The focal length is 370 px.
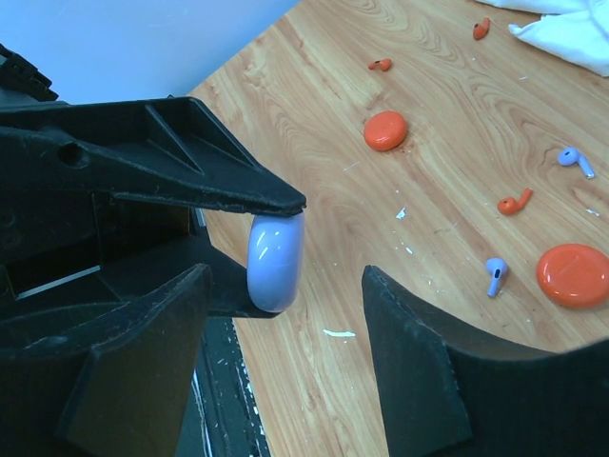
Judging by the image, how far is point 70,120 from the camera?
5.31 inches

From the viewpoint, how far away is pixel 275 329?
397 mm

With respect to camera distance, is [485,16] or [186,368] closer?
[186,368]

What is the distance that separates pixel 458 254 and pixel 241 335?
0.245 metres

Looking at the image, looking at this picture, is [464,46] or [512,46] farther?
[464,46]

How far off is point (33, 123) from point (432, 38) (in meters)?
0.473

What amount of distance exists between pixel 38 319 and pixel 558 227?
363 millimetres

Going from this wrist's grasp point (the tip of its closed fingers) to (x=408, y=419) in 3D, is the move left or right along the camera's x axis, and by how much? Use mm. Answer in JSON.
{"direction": "right", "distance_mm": 33}

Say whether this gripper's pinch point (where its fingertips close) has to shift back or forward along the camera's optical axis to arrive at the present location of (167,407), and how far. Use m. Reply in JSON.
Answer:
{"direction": "back", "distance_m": 0.045}

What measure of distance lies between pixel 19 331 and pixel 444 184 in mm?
355

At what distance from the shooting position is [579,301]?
26.6cm

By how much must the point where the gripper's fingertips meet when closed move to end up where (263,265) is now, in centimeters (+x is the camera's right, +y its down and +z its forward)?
(-0.8, -0.5, -1.1)

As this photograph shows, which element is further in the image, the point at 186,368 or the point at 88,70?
the point at 88,70

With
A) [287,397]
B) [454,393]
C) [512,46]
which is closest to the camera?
[454,393]

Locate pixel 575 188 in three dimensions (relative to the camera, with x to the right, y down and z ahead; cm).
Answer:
(23.5, -3.2, 31.5)

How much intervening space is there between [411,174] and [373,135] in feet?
0.212

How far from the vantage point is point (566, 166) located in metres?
0.325

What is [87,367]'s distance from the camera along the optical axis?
2.51 inches

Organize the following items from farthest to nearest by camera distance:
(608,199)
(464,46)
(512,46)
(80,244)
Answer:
(464,46)
(512,46)
(608,199)
(80,244)

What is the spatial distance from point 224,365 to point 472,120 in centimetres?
37.7

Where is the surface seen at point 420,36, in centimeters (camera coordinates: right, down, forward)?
(15.4, -24.7, 47.9)

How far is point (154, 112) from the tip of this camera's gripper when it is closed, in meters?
0.085

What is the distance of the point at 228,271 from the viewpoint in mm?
183

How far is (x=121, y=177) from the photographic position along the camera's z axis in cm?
12.7

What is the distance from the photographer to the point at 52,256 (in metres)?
0.168

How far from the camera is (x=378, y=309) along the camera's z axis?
12.3 centimetres

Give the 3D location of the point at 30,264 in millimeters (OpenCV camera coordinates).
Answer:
(-120, 17, 162)
